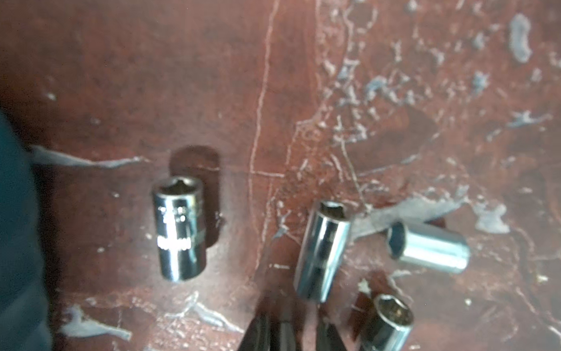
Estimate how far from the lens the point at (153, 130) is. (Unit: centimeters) 7.3 centimeters
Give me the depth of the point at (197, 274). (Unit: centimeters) 7.7 centimeters
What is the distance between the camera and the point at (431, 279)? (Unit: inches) 3.5 inches
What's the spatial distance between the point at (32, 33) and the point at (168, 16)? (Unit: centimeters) 3.3 centimeters
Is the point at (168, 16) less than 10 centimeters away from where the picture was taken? Yes
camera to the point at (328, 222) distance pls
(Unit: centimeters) 6.9 centimeters
